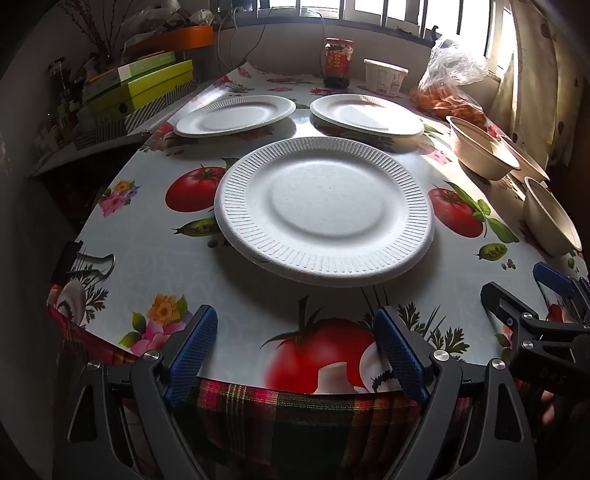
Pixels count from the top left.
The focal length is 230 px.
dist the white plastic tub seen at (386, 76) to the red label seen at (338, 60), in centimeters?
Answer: approx 12.5 centimeters
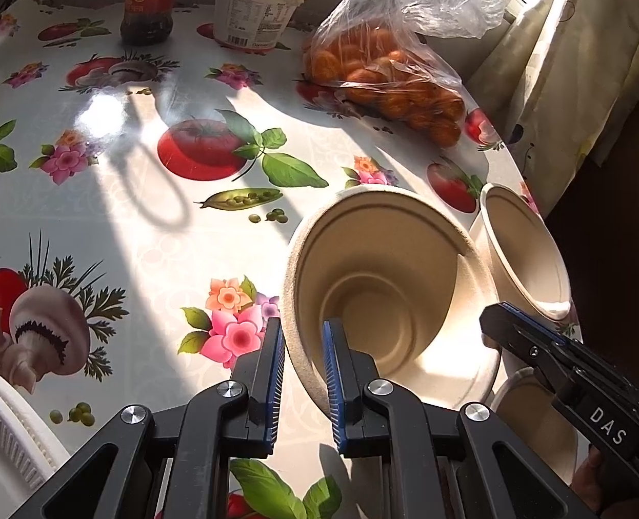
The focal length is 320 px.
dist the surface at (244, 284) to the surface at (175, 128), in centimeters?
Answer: approx 14.0 centimeters
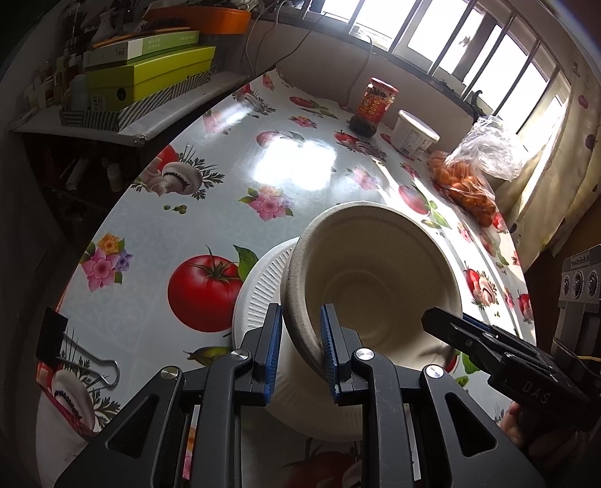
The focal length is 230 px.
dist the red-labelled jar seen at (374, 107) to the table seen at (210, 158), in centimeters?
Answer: approx 35.8 centimeters
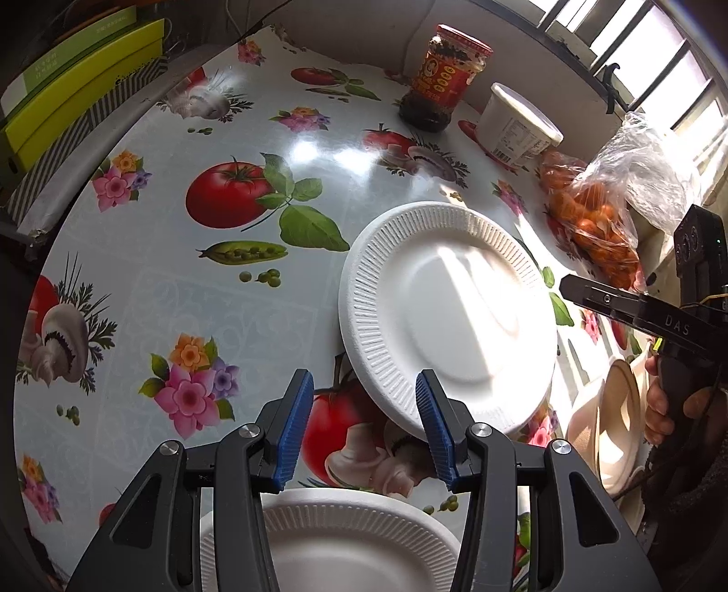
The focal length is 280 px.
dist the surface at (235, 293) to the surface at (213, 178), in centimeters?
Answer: approx 10.1 centimeters
